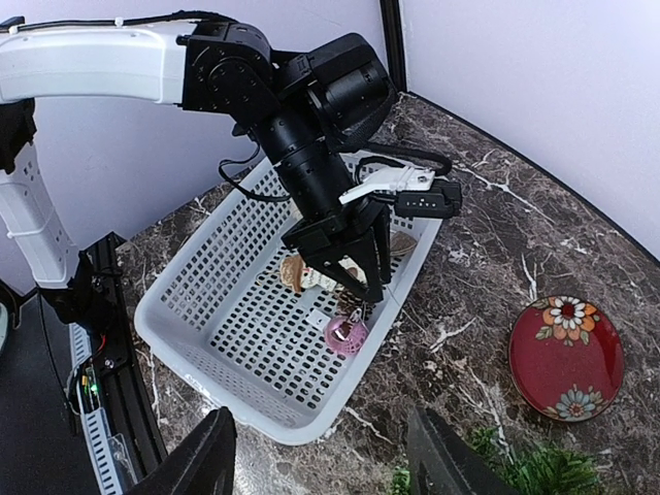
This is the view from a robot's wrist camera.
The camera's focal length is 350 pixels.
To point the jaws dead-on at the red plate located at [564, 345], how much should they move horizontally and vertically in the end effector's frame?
Right: 28.8 centimeters, down: 16.3 centimeters.
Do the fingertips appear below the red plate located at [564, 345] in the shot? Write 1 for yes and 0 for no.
1.
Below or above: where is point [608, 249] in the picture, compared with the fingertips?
Above.
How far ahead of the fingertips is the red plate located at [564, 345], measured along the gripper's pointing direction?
19.5 centimeters.
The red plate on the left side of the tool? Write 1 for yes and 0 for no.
0
